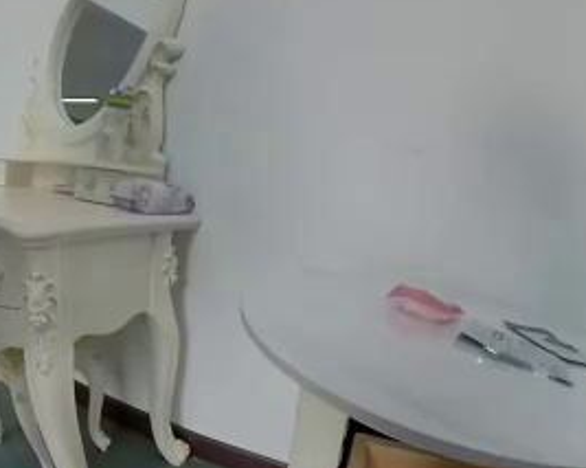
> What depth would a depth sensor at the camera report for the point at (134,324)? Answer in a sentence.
It's roughly 1.04 metres from the lens.
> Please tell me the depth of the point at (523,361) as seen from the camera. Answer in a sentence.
It's roughly 0.28 metres from the lens.
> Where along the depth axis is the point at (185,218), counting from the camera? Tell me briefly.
Maybe 0.88 metres.
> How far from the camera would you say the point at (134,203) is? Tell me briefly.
0.77 metres from the camera.
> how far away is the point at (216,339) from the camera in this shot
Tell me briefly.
Looks like 0.92 metres.
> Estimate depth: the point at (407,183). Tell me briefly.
Close to 0.73 metres.
